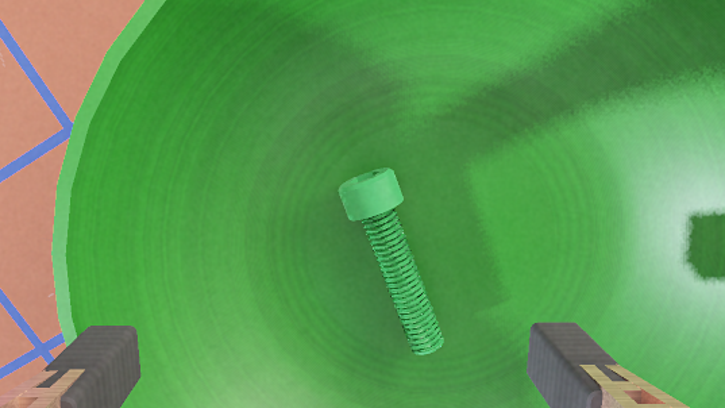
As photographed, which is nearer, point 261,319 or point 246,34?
point 246,34

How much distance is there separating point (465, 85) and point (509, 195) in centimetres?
3.3

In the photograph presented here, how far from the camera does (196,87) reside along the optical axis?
12.2 cm

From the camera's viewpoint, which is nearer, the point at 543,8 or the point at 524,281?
the point at 543,8

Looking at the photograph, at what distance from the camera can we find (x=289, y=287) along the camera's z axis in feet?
0.511

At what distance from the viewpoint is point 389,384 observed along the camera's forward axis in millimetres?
162

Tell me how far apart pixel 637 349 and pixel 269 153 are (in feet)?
0.369

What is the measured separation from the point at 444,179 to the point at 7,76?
12.5cm

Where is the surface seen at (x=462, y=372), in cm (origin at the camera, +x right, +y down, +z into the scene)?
(3.0, 5.0, 16.1)

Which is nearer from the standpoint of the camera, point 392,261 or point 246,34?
point 246,34

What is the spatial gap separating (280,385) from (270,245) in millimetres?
40

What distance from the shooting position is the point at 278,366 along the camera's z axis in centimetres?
15.4

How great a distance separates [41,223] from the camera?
0.518 ft

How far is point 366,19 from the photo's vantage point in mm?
128

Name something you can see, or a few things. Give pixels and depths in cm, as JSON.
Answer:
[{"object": "bolt", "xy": [393, 254], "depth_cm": 14.2}, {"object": "bowl", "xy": [508, 214], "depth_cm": 15.1}]

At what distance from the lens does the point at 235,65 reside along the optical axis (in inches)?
4.89

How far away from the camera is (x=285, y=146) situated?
0.475 feet

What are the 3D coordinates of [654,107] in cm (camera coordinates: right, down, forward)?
(7.0, -2.3, 13.0)
